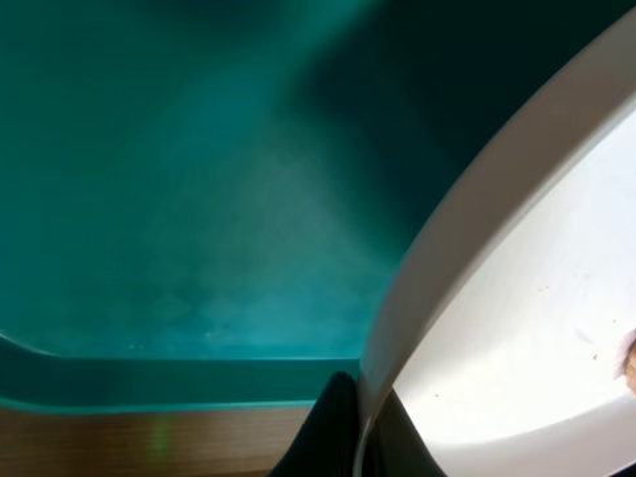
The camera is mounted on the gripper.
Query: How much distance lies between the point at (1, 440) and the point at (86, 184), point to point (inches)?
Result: About 6 in, straight-line.
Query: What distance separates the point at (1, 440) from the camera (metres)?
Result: The depth is 0.22 m.
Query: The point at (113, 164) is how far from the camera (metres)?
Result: Roughly 0.13 m from the viewpoint.
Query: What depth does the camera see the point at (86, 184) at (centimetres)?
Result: 13 cm from the camera.
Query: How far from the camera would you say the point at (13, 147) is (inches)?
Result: 5 in, roughly.
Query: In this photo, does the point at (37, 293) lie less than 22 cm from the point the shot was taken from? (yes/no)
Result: yes
